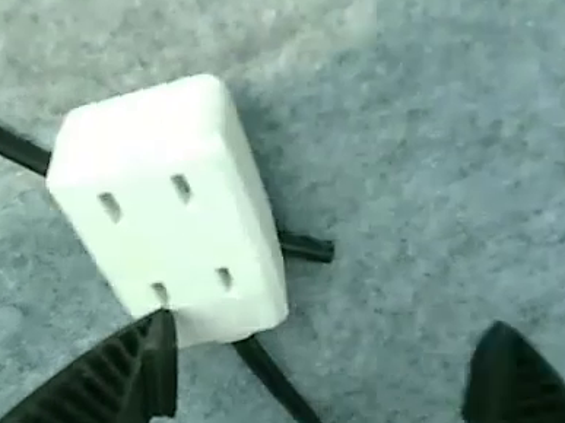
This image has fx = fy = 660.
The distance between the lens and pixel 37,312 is 139 millimeters.
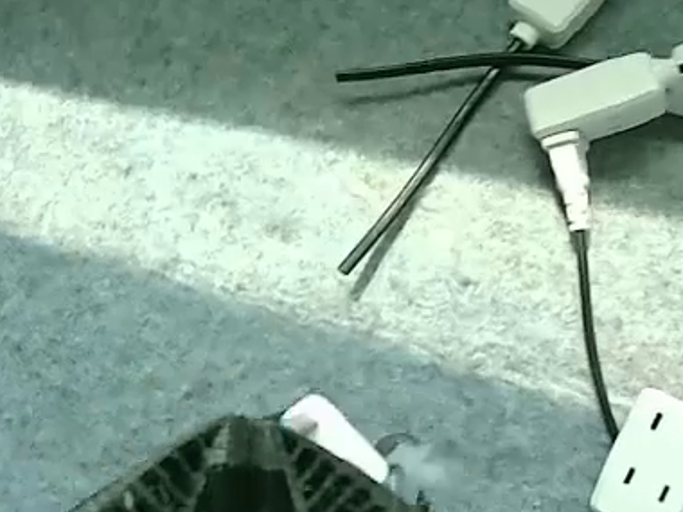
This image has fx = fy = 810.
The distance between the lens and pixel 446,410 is 313 millimeters.
